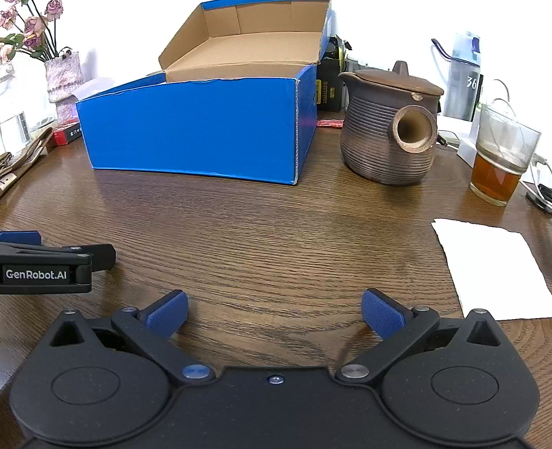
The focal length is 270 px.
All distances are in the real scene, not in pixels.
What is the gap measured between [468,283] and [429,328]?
0.383ft

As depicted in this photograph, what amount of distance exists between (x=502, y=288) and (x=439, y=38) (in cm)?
53.1

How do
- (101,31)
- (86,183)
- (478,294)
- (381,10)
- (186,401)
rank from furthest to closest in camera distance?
(101,31) → (381,10) → (86,183) → (478,294) → (186,401)

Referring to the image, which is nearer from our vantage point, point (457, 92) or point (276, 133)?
point (276, 133)

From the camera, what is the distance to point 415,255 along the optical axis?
6.96 inches

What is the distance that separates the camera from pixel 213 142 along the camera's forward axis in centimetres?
24.2

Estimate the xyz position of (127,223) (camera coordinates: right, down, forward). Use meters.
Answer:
(-0.131, -0.001, 0.213)

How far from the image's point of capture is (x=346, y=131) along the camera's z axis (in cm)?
25.6

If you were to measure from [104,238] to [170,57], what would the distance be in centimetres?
38.6

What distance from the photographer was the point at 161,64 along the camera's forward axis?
0.389 metres

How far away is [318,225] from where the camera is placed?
0.671 ft

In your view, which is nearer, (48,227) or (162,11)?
(48,227)

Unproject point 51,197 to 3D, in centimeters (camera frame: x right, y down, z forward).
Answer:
(-29.1, -3.6, 25.9)

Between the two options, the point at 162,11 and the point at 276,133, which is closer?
the point at 276,133

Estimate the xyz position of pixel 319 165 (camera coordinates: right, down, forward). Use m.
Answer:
(0.047, -0.064, 0.283)

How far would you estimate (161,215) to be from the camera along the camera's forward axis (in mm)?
221

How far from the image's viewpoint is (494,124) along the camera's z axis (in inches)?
7.96

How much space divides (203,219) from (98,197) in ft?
0.467

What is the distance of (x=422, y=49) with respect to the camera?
1.369 feet

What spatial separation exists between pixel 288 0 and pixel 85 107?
0.441 meters

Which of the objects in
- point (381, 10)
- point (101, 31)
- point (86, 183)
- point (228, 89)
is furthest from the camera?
point (101, 31)

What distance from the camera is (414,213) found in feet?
0.708

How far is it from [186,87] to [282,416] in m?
0.245
